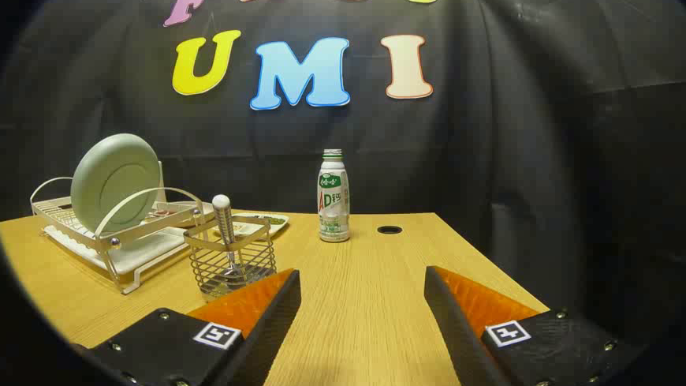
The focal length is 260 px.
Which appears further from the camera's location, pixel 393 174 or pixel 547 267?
pixel 393 174

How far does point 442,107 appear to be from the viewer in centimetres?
77.0

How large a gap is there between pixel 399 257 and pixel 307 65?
2.445ft

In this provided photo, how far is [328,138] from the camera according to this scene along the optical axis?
805 millimetres

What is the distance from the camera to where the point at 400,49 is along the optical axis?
2.470ft

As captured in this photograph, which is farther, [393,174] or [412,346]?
[393,174]

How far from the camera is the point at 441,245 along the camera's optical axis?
443 mm

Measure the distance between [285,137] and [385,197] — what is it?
0.393 m

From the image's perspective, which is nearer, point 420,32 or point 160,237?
point 160,237

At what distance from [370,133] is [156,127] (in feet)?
2.714

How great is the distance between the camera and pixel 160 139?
0.794m

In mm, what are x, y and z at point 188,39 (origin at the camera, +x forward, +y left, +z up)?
(740, 668, 694)

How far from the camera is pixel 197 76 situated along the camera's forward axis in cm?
76.6

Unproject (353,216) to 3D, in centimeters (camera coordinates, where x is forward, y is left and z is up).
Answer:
(70.4, -2.8, -7.5)

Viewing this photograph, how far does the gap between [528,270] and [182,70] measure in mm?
1436

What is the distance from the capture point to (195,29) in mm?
735

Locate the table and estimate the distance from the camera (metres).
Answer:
[359, 320], 0.232 metres

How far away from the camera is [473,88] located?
2.412 feet
